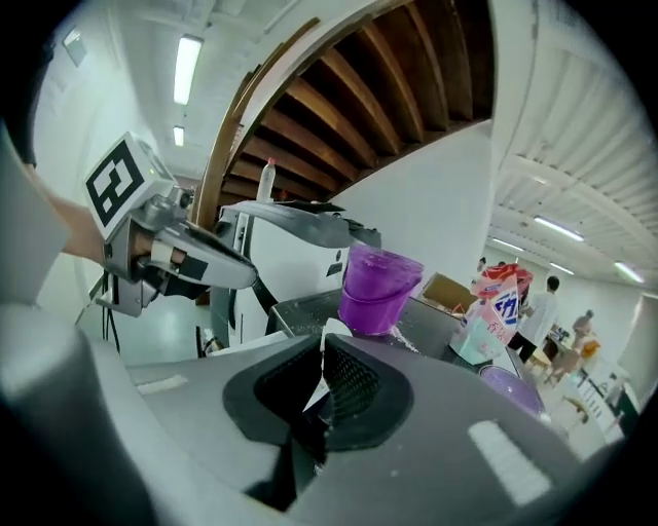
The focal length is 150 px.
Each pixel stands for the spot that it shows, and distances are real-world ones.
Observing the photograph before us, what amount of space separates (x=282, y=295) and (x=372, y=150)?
159.0cm

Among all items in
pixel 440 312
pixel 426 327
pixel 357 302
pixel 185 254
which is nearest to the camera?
pixel 185 254

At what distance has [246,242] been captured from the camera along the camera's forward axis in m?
0.58

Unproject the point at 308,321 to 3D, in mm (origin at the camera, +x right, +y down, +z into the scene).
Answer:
(-35, 126, 297)

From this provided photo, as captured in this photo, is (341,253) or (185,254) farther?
(341,253)

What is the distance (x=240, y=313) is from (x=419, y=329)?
691mm

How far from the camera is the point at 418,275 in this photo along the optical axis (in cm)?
26.5

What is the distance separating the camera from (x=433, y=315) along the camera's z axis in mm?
450

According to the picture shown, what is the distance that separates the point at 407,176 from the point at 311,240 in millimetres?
1391

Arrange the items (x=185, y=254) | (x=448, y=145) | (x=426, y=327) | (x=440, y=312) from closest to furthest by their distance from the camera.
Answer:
(x=185, y=254) → (x=426, y=327) → (x=440, y=312) → (x=448, y=145)

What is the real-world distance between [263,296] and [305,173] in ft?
4.46

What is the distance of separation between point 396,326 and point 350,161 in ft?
5.44

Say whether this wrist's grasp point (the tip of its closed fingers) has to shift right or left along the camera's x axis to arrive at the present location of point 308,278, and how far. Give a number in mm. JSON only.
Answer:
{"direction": "left", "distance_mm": 59}

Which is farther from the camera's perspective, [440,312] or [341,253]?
[341,253]

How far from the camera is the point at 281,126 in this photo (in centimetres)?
89.9

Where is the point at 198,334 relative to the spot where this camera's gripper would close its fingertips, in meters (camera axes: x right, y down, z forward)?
(-0.200, 0.071, 0.089)

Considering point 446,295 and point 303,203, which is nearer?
point 303,203

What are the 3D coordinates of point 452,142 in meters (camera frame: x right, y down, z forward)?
(1.188, -1.092, 1.011)

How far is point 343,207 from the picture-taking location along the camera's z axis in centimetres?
180.4

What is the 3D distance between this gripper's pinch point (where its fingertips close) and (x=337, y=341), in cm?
1.8

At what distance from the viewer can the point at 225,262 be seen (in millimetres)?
128

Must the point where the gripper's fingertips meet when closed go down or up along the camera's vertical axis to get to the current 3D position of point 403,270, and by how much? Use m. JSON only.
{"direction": "up", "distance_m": 0.031}

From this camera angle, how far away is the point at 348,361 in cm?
7.7

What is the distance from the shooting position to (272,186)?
59.20 inches

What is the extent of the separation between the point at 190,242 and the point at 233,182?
5.358 feet

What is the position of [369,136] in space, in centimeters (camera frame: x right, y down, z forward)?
(38.5, -109.2, 115.2)

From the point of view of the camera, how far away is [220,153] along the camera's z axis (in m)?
1.03
